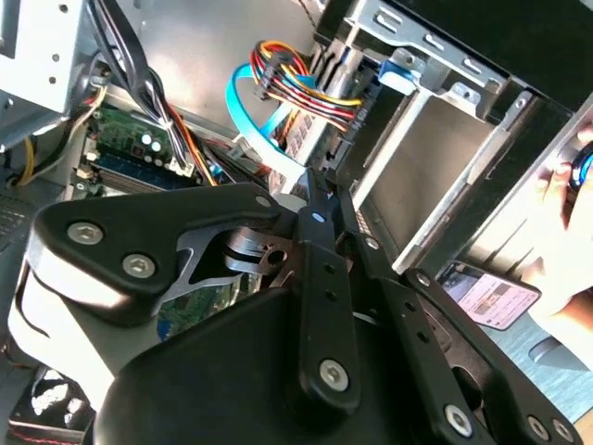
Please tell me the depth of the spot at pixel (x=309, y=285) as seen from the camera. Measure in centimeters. 8 centimeters
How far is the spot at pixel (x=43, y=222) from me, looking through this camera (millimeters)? 68 millimeters
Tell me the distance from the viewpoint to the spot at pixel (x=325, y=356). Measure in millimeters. 67 millimeters
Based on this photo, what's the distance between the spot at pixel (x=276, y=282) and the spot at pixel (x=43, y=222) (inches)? 2 inches
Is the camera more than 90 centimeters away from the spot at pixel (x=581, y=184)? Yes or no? no
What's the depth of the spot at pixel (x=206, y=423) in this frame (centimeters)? 5 centimeters
